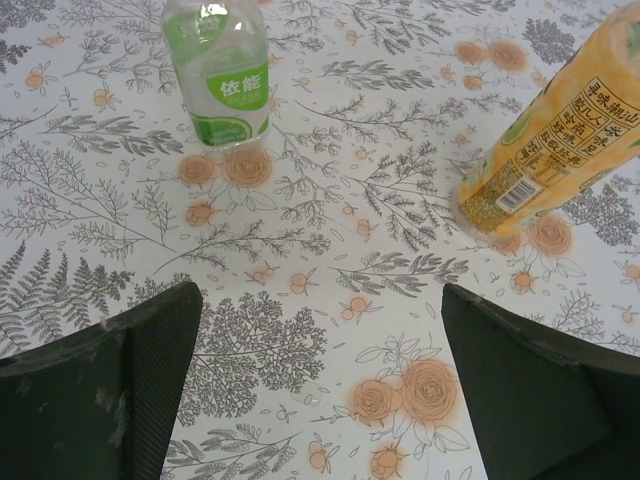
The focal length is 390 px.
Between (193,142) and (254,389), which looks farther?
(193,142)

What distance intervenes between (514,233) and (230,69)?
0.779 feet

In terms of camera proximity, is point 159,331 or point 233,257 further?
point 233,257

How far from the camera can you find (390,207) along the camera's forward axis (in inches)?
12.76

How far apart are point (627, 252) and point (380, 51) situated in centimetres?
28.8

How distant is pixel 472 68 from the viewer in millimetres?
388

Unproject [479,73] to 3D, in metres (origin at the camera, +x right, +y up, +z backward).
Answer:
(0.162, 0.166, -0.386)

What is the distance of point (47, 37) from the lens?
0.345 m

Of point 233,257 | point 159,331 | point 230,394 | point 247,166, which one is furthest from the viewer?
point 247,166

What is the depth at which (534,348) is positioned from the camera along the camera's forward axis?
82 mm

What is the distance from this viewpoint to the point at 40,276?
0.275 m

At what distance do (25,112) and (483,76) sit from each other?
1.359 feet

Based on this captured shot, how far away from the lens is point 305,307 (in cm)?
28.8

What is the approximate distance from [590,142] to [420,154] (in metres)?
0.158

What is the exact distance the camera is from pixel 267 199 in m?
0.314

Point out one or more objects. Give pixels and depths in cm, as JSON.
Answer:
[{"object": "green bottle", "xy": [218, 75], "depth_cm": 23.5}]

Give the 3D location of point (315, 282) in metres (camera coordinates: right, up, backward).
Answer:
(-0.001, -0.031, -0.296)

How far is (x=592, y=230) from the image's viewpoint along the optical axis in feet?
1.109
